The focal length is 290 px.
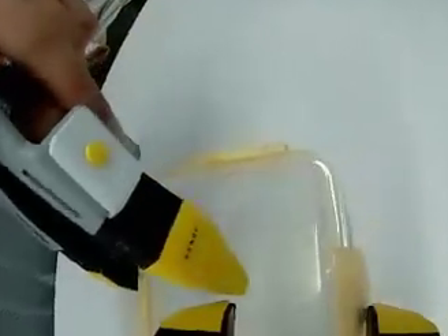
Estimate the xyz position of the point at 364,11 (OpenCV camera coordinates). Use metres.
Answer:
(0.153, -0.186, 0.270)

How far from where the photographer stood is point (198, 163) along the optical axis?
0.266 metres

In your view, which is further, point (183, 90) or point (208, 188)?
point (183, 90)

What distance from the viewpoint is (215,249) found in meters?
0.109

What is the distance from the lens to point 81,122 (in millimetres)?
82

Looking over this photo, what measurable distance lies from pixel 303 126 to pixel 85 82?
0.610 feet

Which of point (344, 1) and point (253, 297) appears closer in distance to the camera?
point (253, 297)

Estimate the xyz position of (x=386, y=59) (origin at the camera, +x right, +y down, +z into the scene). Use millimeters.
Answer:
(152, -108, 232)

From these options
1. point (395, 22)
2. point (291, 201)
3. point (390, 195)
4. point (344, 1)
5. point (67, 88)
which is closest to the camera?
point (67, 88)

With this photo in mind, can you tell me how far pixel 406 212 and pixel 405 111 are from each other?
0.295ft

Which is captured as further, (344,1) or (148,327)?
(344,1)

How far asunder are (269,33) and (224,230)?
0.745 feet

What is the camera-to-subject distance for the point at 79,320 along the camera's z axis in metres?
0.254

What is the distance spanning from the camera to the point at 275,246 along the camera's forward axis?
8.08 inches

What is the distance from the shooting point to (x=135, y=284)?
0.161 meters

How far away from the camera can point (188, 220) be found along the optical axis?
10.1 cm

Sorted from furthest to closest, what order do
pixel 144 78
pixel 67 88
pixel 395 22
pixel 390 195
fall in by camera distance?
pixel 144 78
pixel 395 22
pixel 390 195
pixel 67 88

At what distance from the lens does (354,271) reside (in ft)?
0.569

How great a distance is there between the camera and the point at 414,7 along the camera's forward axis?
0.807 feet

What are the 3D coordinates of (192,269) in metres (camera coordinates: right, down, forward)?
(-0.013, 0.038, 0.104)

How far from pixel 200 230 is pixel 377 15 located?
1.013 feet

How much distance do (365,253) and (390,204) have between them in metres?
0.041

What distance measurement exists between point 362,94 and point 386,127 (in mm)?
40
